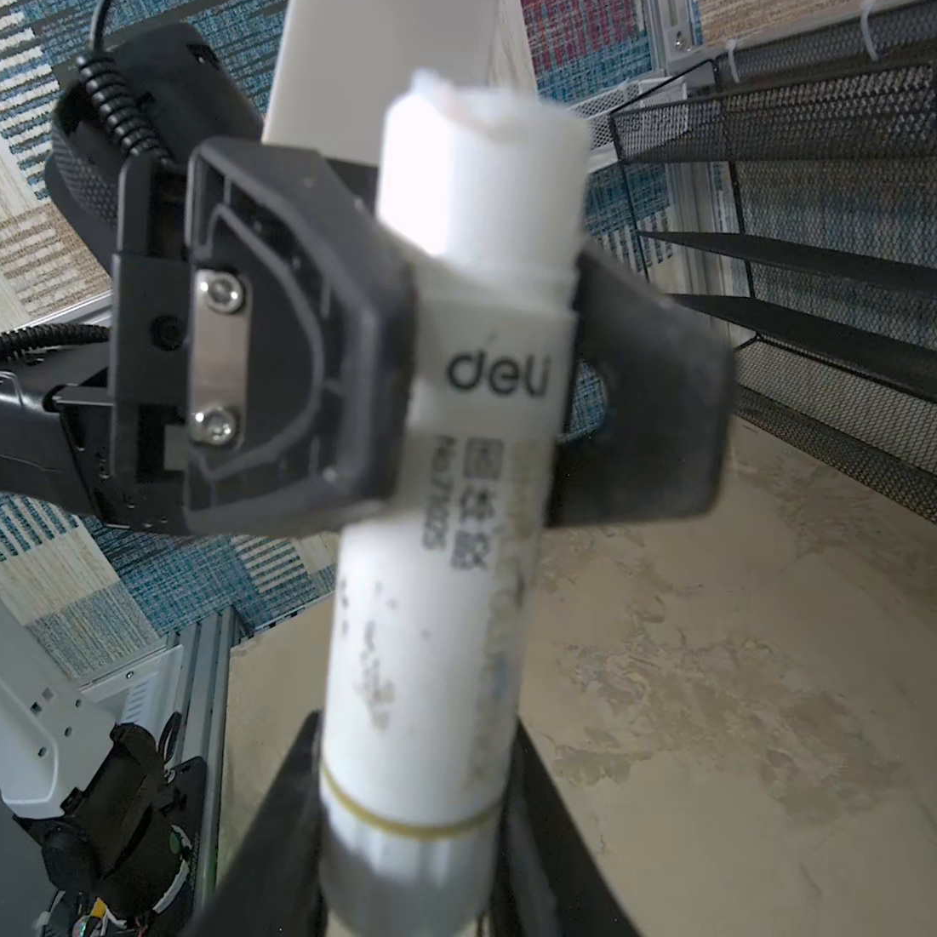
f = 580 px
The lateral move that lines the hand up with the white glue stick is 0.8 cm to the right.
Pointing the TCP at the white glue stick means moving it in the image up.
